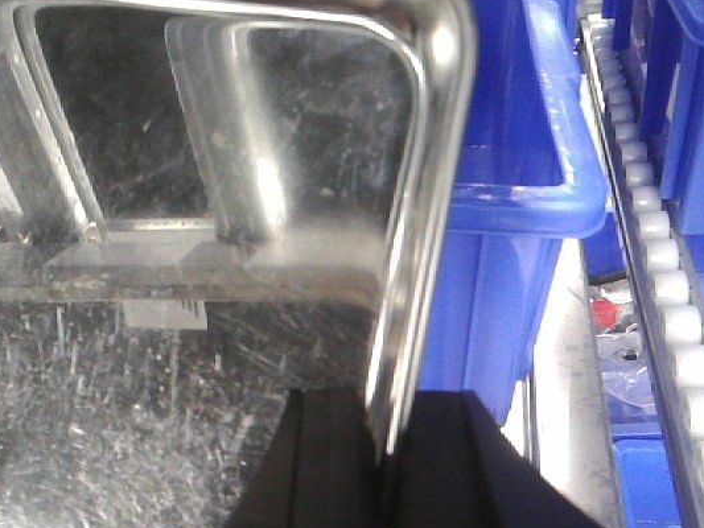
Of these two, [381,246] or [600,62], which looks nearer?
[381,246]

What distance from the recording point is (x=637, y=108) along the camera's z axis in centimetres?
64.2

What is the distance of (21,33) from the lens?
20.8 centimetres

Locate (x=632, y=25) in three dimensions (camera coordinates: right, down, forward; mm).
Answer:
(306, -261, 707)

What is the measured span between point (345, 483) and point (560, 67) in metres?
0.28

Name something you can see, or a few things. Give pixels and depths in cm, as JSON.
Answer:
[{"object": "silver tray", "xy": [149, 428], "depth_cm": 19.2}]

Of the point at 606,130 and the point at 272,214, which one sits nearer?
the point at 272,214

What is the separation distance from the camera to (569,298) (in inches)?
16.56

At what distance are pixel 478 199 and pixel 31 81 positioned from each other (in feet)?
0.53

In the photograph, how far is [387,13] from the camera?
0.572ft

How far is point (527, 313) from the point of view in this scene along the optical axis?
12.08 inches

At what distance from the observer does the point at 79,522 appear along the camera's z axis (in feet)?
0.63

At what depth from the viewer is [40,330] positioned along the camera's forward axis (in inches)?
8.23

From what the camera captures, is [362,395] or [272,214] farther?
[272,214]

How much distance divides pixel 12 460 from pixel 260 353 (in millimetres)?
84

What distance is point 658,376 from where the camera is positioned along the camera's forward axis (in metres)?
0.42

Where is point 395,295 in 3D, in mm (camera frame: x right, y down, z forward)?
(11, 8, 162)
